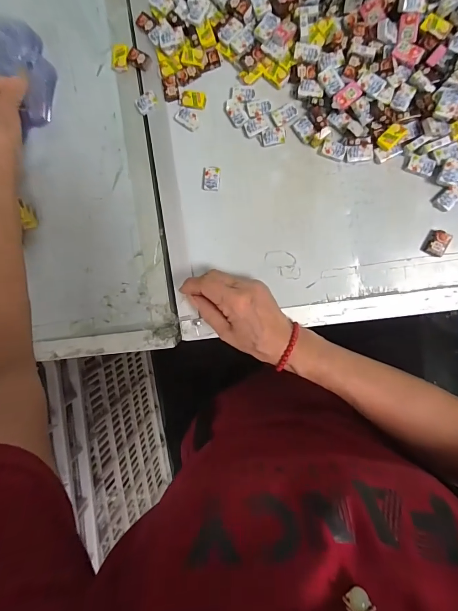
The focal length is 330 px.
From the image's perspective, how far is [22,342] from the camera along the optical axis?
0.269m

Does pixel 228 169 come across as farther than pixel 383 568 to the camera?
Yes

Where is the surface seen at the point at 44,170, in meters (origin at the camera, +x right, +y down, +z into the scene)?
(-0.232, -0.172, 0.397)

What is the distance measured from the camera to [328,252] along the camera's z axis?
0.365 meters

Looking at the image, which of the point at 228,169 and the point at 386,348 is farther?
the point at 386,348

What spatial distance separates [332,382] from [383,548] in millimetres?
135

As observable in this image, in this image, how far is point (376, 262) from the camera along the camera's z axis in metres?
0.360

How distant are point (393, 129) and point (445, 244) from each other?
0.428ft

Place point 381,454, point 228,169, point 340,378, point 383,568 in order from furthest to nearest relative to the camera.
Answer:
point 228,169 > point 340,378 > point 381,454 > point 383,568

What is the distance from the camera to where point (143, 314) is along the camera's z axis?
40.6 centimetres

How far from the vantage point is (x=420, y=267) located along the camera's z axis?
0.353 metres

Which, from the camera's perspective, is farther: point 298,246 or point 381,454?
point 298,246

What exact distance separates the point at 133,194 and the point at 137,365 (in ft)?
2.405

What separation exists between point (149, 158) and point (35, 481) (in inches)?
12.83

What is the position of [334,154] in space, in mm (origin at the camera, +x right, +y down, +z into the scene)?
(113, -166, 342)

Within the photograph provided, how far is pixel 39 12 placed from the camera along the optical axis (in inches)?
14.44

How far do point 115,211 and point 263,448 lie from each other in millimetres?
306

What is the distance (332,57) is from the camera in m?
0.319

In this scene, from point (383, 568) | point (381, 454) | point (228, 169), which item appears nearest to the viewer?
point (383, 568)

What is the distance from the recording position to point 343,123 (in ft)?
1.099

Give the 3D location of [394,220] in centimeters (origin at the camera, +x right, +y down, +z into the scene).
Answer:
(17.8, -9.5, 35.2)

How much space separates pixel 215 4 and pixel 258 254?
0.910ft

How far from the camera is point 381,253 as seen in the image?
1.175 ft
